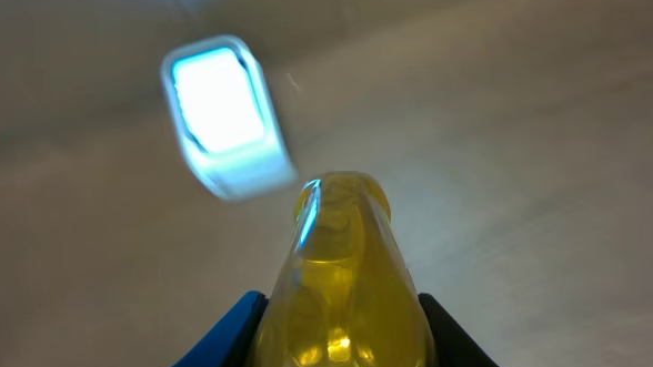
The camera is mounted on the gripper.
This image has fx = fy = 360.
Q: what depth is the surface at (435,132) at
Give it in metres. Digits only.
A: 0.379
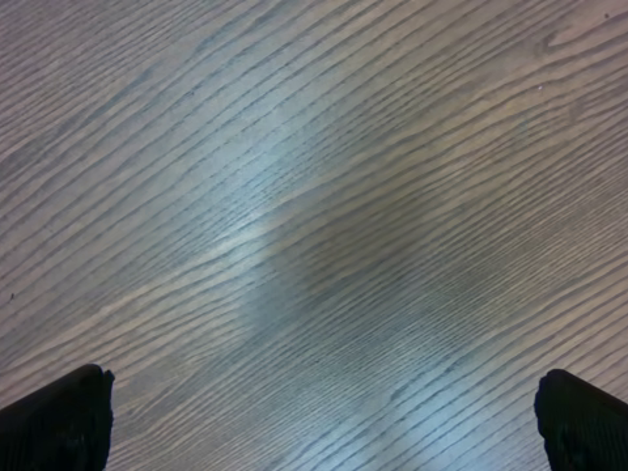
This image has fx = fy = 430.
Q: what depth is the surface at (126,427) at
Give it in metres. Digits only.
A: 0.316
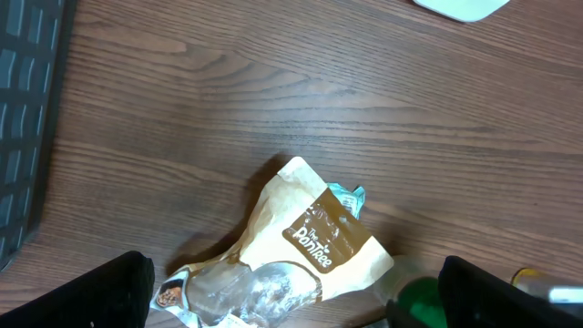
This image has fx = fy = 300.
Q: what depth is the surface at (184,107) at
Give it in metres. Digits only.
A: 0.310
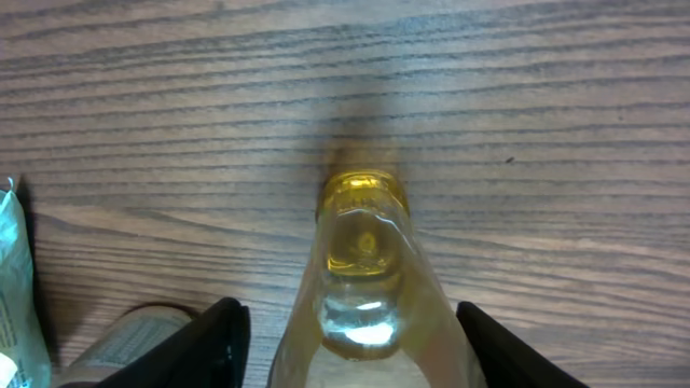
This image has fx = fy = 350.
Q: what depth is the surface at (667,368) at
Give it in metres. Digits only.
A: 0.202
